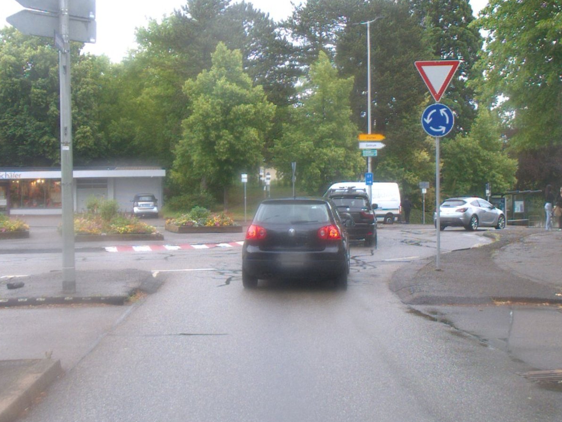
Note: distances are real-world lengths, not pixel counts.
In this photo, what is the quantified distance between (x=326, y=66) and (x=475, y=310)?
44.2 meters

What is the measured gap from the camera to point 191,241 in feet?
78.3

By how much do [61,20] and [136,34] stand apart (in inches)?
2433

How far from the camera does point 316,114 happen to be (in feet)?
171

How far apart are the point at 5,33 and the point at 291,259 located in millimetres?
68860

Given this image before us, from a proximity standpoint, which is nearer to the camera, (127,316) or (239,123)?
(127,316)

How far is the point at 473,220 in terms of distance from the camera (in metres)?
34.0

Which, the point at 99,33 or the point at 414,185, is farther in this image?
the point at 414,185

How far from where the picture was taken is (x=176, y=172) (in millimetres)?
62254

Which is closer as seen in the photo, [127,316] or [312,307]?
[127,316]

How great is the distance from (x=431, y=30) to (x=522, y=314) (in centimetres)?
6439

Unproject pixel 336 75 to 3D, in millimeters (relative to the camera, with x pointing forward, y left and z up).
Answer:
(59484, -4323, 10071)

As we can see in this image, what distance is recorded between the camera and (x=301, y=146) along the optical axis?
2000 inches

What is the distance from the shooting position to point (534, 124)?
25.4 metres

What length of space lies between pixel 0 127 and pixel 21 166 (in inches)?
361

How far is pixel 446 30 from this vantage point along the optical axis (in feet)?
240

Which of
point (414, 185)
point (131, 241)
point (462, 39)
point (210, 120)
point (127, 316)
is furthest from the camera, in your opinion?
point (462, 39)

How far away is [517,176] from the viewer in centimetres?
6060

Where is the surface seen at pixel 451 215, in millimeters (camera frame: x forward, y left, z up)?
(33910, -7489, -157)

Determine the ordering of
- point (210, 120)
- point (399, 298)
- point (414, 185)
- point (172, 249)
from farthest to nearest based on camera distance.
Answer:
point (414, 185) > point (210, 120) > point (172, 249) > point (399, 298)

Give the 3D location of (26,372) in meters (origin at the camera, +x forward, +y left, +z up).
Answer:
(6.16, 2.07, -1.25)

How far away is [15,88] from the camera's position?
6697cm

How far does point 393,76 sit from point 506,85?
36.0 meters
